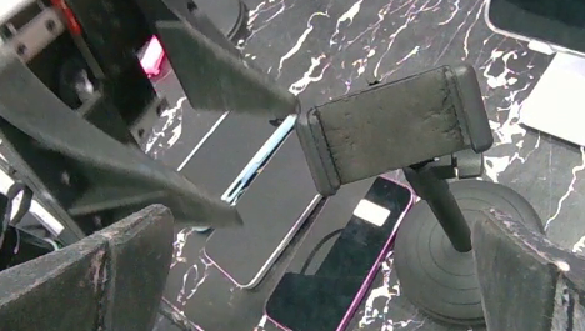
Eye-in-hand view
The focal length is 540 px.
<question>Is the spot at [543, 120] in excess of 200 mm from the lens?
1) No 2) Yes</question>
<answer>2) Yes</answer>
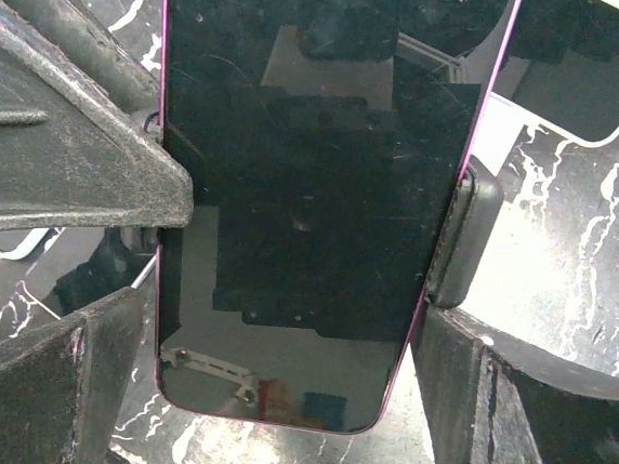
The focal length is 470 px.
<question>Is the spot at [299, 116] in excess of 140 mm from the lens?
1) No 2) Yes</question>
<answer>1) No</answer>
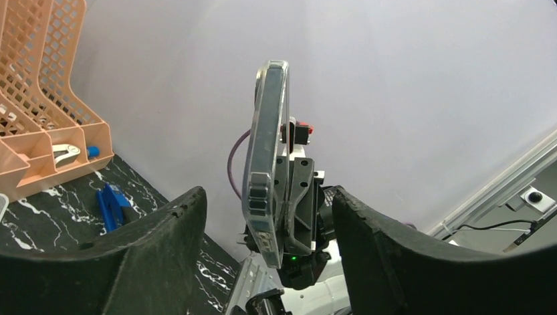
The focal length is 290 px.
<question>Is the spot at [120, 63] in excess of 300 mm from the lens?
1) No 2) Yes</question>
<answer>2) Yes</answer>
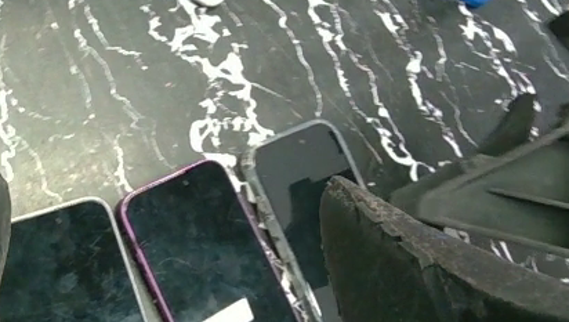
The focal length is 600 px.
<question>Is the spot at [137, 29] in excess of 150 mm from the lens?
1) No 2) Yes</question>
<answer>2) Yes</answer>
